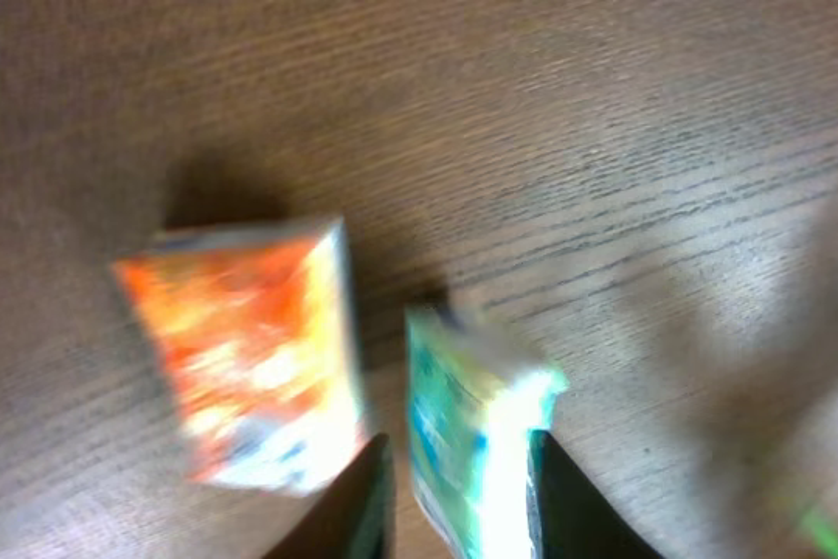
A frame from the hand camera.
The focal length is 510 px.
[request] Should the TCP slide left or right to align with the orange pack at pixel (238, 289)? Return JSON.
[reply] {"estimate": "left"}
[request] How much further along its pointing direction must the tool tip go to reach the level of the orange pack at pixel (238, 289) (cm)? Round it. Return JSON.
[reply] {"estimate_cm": 4}
